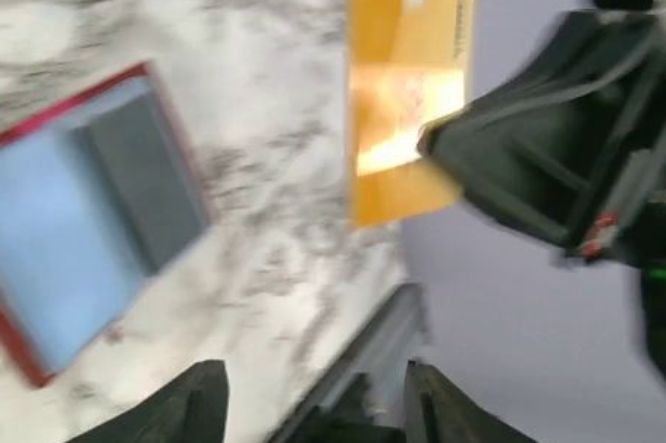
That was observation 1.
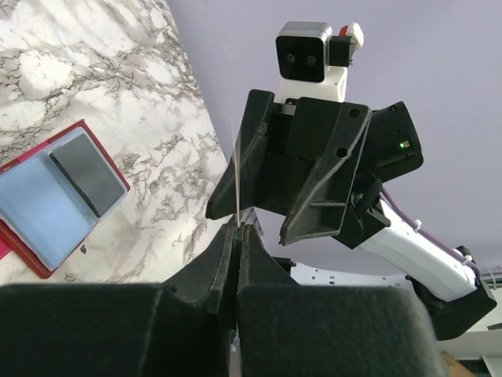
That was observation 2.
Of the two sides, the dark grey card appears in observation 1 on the left.
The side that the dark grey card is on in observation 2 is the left.
